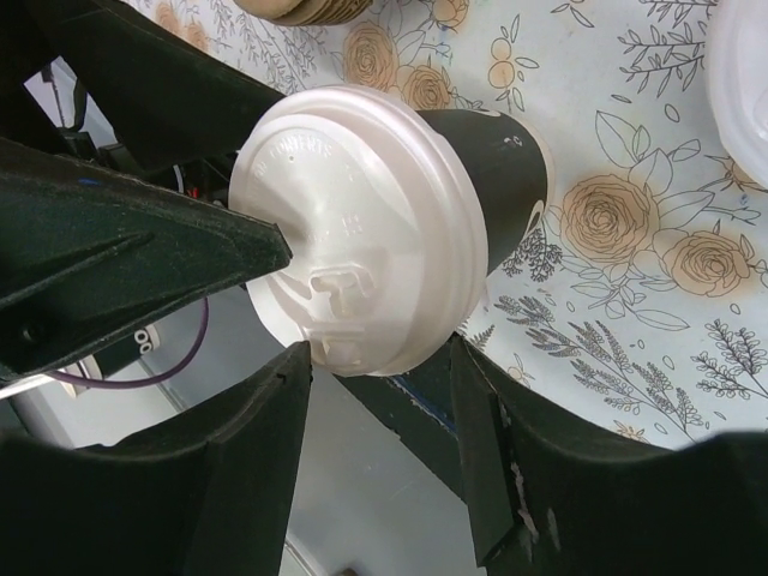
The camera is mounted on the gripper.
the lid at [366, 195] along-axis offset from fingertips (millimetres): 19
